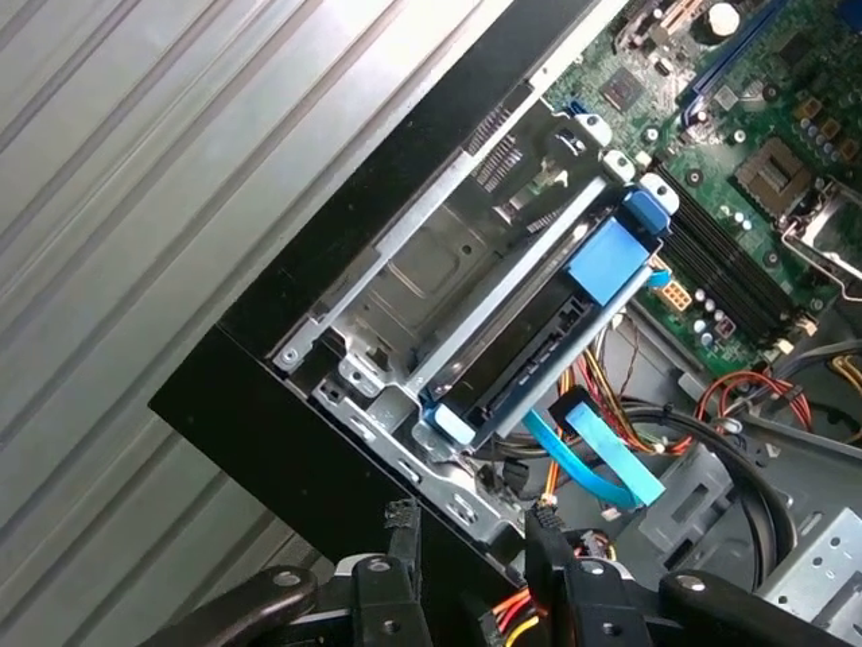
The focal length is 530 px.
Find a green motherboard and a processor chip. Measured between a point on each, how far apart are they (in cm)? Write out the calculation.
Green motherboard: pixel (779, 108), depth: about 34.1 cm
Processor chip: pixel (624, 88), depth: about 33.2 cm
Difference in the image plane: about 10.4 cm
Depth difference = 34.1 - 33.2 = 0.9 cm
Total distance = sqrt(difference in the image plane^2 + depth difference^2) = sqrt(10.4^2 + 0.9^2) = 10.4 cm
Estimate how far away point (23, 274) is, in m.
0.327
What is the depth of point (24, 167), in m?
0.324
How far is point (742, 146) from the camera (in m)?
0.341
